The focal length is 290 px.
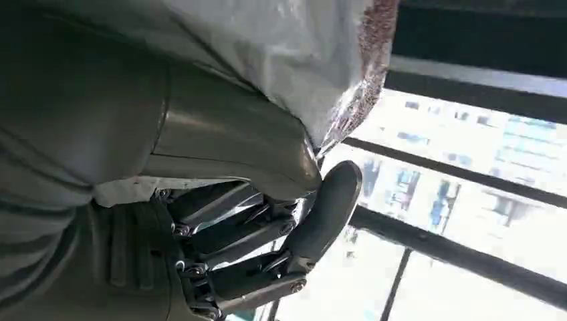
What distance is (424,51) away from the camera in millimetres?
281
